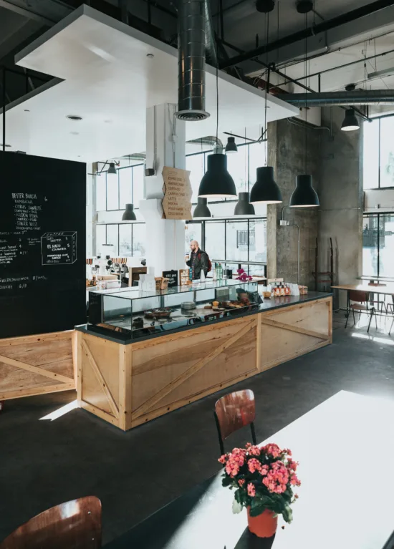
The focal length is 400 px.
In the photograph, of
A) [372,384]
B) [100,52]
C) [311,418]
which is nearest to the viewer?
[311,418]

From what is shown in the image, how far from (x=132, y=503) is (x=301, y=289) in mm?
5042

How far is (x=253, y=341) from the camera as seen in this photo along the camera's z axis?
564 centimetres

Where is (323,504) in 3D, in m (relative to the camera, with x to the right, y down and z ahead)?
(0.54, 0.99, 1.73)

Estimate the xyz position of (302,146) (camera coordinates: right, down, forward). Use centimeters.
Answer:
(290, -352, 1112)

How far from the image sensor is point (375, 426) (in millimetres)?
2477

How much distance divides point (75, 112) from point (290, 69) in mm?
4629

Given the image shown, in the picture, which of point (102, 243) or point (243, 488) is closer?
point (243, 488)

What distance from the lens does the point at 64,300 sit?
4996 millimetres

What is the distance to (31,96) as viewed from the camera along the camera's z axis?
619cm

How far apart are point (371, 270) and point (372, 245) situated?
677 mm

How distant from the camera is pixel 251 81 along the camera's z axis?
8.41 m

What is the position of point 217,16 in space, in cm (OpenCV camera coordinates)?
(30, -384, 602)

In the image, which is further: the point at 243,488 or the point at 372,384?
the point at 372,384

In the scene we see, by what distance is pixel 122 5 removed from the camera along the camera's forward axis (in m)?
4.64

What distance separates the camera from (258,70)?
760cm

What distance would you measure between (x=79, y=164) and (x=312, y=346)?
4.81 m

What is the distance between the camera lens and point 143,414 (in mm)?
4223

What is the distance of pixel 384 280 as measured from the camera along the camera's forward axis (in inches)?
427

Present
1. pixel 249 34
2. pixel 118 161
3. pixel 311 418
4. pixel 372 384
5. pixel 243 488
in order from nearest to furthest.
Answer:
pixel 243 488, pixel 311 418, pixel 372 384, pixel 249 34, pixel 118 161

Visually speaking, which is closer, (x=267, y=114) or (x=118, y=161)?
(x=267, y=114)

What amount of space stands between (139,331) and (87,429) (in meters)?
1.11

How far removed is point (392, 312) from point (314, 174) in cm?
457
